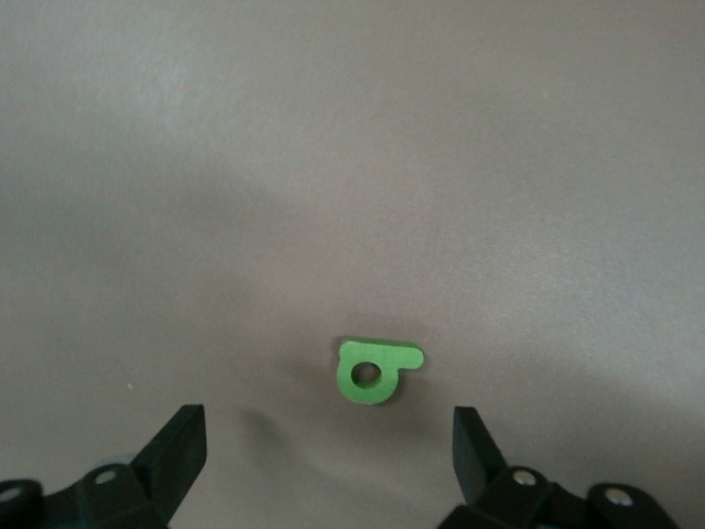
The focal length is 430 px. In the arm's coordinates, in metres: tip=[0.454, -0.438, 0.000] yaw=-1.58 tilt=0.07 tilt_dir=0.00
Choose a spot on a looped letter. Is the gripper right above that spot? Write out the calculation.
Looped letter: pixel (376, 371)
Spot straight below the gripper: (330, 423)
Gap right in the image ≈ 0.019 m
Gap up in the image ≈ 0.021 m
Image right, in the arm's axes = (cos(yaw), sin(yaw)) = (cos(-1.58), sin(-1.58)) = (-0.009, -1.000)
Image up, in the arm's axes = (-sin(yaw), cos(yaw)) = (1.000, -0.009)
Move = gap right · image right + gap up · image up = 0.019 · (-0.009, -1.000) + 0.021 · (1.000, -0.009) = (0.021, -0.019) m
New position = tip + move = (0.454, -0.438) + (0.021, -0.019) = (0.475, -0.457) m
Length of the move = √(0.021² + (-0.019)²) = 0.028 m
Lined up (within 0.02 m)? 0.028 ≥ 0.02, so no
